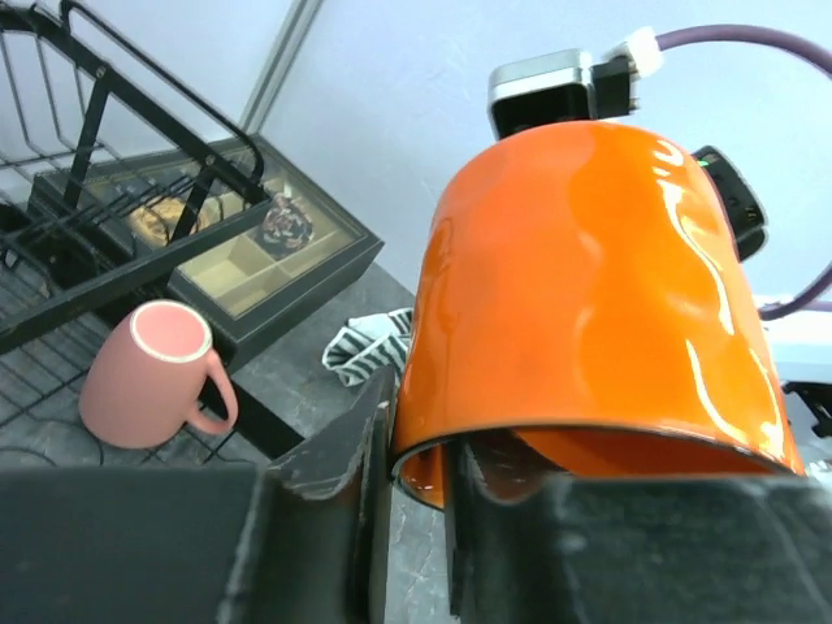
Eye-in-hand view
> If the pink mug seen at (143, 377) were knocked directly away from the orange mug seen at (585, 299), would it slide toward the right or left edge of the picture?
Left.
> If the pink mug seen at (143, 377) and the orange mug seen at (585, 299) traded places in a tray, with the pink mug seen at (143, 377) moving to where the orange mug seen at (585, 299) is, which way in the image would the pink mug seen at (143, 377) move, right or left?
Right.
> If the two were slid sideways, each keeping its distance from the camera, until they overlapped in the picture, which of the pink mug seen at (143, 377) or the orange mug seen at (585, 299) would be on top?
The orange mug.
